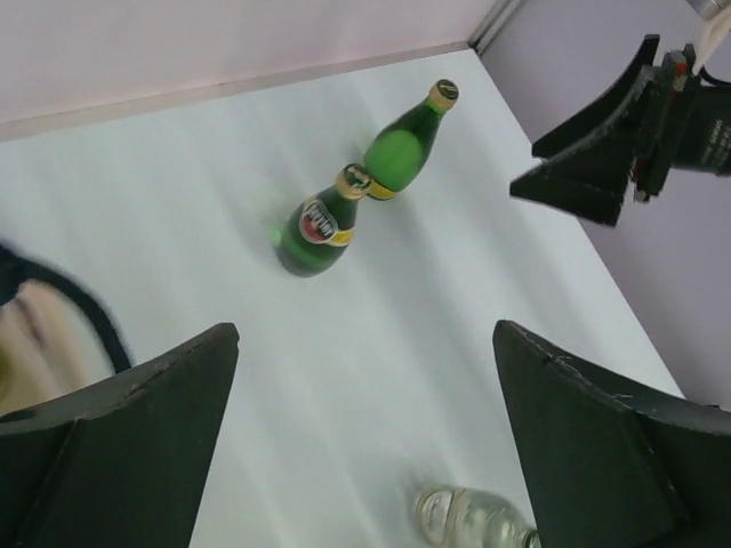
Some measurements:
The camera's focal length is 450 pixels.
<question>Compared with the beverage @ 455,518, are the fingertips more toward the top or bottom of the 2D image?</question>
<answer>Top</answer>
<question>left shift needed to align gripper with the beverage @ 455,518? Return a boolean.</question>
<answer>False</answer>
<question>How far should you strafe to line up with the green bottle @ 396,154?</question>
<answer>34mm to the right</answer>
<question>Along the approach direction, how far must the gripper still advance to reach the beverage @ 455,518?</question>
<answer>5mm</answer>
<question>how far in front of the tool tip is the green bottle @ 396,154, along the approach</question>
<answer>347mm</answer>
